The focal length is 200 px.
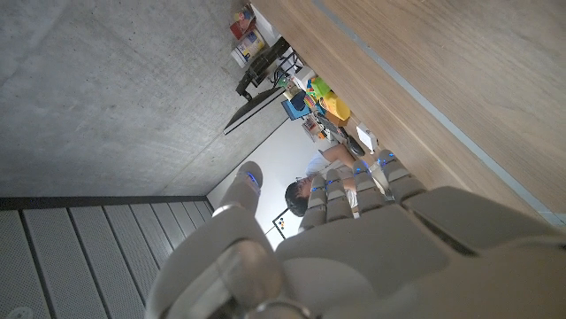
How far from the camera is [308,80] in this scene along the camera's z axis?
32.67 inches

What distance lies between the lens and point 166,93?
3.965ft

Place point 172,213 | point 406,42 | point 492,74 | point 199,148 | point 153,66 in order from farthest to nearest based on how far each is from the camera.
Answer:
point 172,213
point 199,148
point 153,66
point 406,42
point 492,74

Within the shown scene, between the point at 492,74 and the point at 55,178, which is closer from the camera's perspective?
the point at 492,74

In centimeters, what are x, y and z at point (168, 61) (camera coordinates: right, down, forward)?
(-63.5, -54.4, 107.8)

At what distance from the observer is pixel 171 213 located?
194.3 centimetres

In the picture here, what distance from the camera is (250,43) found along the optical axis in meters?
1.23

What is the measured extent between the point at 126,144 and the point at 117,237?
0.61 meters

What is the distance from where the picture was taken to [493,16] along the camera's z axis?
0.565 ft

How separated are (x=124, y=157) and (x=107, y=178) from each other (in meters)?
0.21

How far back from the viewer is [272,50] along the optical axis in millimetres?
770

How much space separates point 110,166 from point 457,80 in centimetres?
176.8

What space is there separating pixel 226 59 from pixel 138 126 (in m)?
0.69

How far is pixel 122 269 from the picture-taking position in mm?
1289

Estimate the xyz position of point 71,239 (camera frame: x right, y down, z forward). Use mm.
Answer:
(-1262, 383, 1162)

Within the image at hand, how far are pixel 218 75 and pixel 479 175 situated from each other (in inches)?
56.34

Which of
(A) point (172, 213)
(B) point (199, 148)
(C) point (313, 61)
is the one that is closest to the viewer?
(C) point (313, 61)

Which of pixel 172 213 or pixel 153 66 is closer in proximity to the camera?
pixel 153 66

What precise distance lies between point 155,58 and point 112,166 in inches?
30.84

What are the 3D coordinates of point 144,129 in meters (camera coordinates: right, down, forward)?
(-0.920, -0.239, 1.293)

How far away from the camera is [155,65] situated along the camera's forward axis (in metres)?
1.05

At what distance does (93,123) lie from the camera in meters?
1.06

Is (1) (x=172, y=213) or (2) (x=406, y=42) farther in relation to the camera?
(1) (x=172, y=213)
